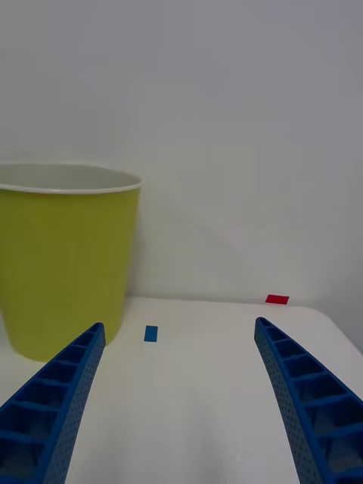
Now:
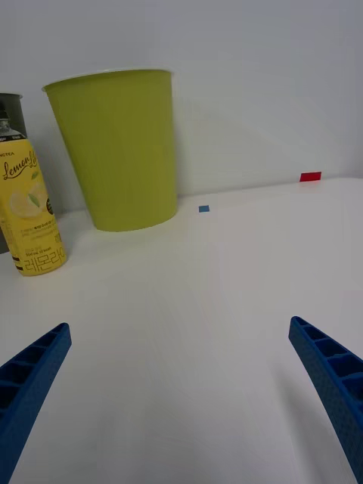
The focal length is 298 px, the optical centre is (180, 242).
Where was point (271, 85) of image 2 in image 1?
[256, 203]
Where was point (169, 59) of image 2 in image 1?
[148, 150]
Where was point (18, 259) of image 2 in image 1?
out of view
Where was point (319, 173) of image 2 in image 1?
[286, 298]
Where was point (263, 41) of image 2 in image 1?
[257, 158]
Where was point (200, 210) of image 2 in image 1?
[147, 336]
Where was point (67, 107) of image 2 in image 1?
out of view
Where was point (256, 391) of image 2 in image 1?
out of view
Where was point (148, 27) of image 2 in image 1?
[131, 111]
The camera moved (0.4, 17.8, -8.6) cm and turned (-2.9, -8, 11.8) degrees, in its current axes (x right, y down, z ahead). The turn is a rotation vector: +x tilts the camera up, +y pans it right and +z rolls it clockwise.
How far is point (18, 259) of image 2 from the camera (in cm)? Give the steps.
Match in image 1: out of view, so can't triangulate
Estimated depth: about 36.7 cm
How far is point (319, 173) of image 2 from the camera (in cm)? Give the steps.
Match in image 1: (286, 298)
Lens distortion: small
Corrected for the turn = (286, 298) rotated by (2.9, 8, -11.8) degrees = (343, 257)
Shift in y = 257 - 173 = 84 px
Pixels from centre = 257 - 242 = 15 px
Depth = (focal length * move down - pixels from centre * move ahead) / shift = (298 * 17.8 - 15 * (-8.6)) / 84 = (5304.4 - (-129)) / 84 = 5433.4 / 84 = 64.7 cm
